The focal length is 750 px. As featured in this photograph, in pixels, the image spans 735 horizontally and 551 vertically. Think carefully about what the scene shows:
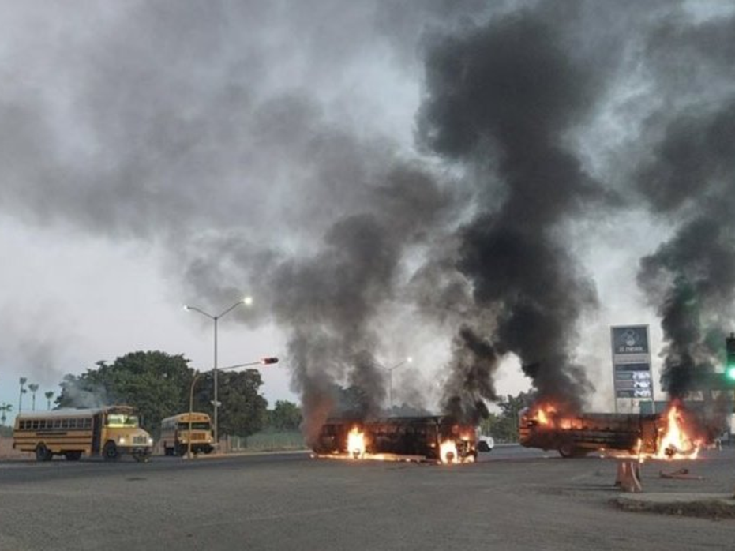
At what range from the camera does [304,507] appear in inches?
581

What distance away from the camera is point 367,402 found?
5331 cm

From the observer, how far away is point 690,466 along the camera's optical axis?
95.1 ft

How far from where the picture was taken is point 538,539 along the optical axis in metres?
10.5

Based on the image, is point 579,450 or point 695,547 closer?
point 695,547

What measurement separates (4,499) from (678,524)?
44.5ft

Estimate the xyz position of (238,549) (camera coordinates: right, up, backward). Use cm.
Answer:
(-166, -354, -962)

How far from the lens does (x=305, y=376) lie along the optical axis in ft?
173

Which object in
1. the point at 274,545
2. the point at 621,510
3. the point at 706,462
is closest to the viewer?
the point at 274,545

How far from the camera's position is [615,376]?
5470 centimetres

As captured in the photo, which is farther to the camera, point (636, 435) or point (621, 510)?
point (636, 435)

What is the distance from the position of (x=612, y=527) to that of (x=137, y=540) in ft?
23.6

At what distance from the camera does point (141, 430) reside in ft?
129

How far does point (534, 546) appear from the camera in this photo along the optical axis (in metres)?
9.91

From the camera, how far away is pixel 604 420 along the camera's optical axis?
125 feet

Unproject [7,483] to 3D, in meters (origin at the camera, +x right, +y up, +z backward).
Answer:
(-10.29, -5.95, -21.10)

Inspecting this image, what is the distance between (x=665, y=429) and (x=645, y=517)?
25.5 metres

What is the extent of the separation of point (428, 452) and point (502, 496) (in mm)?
19005

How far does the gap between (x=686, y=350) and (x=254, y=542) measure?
40745 mm

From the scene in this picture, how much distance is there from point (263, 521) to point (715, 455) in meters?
35.1

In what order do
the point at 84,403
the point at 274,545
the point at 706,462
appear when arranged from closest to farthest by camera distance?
the point at 274,545 → the point at 706,462 → the point at 84,403

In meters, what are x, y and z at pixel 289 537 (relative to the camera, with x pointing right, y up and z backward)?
(-1.12, -3.75, -10.72)

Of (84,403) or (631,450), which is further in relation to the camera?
(84,403)
